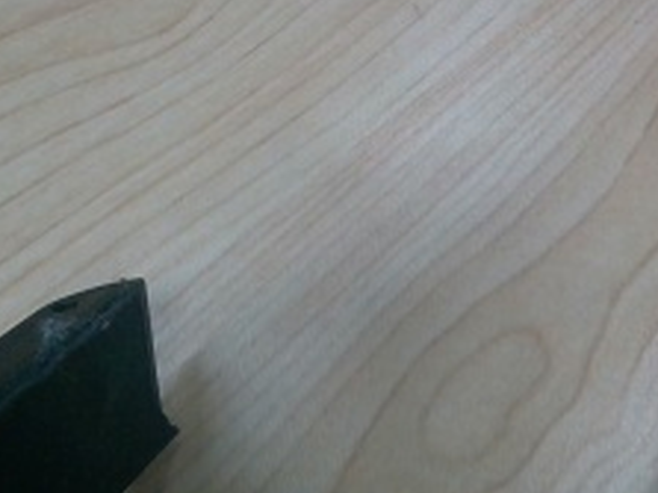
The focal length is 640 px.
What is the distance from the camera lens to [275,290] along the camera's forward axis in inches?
4.18

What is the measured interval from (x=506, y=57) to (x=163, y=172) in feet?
0.22

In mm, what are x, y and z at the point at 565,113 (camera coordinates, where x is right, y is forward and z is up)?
(44, 117, 25)

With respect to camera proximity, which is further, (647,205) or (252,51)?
(252,51)

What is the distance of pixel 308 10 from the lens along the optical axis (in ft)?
0.44

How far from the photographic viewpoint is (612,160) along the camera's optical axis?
0.11m

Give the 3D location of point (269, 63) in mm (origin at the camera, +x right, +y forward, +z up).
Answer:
(-11, 129, 35)

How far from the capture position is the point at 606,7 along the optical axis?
0.13 metres

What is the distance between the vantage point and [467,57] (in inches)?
4.92

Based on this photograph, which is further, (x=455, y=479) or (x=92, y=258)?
(x=92, y=258)

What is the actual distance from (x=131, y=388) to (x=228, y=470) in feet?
0.07

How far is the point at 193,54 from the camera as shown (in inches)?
5.19

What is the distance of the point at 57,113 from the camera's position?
5.04 inches

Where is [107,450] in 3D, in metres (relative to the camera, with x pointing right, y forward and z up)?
(-0.025, 0.076, -0.023)

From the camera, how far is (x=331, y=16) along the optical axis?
0.437ft

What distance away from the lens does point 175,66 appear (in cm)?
13.1

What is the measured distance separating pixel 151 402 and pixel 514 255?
60mm

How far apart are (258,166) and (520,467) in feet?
0.22

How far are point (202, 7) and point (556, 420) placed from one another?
0.11 metres

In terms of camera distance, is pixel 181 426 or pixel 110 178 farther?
pixel 110 178

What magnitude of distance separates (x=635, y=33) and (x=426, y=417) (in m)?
0.09
